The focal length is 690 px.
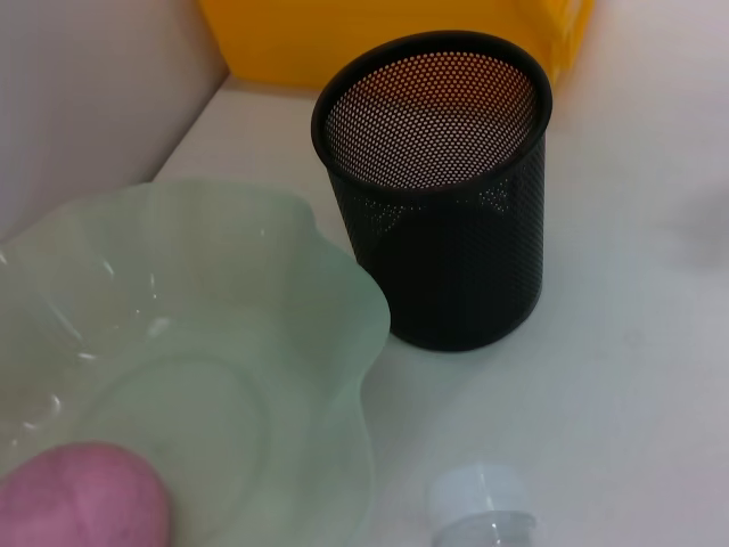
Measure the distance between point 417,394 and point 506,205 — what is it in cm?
9.6

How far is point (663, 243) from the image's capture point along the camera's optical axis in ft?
1.02

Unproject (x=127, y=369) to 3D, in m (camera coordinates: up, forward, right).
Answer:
(-0.044, 0.326, -0.107)

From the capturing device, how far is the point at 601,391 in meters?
0.28

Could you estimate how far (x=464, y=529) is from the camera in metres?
0.25

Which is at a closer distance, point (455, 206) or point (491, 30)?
point (455, 206)

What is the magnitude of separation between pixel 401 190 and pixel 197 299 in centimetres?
15.2

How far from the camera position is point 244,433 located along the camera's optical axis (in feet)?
0.97

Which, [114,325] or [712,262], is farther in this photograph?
[114,325]

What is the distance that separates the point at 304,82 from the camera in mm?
419

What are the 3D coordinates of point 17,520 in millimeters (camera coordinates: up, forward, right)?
(-79, 227, -110)

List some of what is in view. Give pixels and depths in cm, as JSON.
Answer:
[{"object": "bottle cap", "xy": [485, 503], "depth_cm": 25.8}, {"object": "pen holder", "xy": [437, 194], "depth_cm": 21.9}]

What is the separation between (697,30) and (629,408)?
0.782ft

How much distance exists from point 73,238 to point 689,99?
1.027ft

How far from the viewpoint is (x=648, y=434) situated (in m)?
0.26

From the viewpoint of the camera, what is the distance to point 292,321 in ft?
1.02

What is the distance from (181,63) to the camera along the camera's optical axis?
417 mm

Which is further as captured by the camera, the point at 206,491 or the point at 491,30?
the point at 491,30
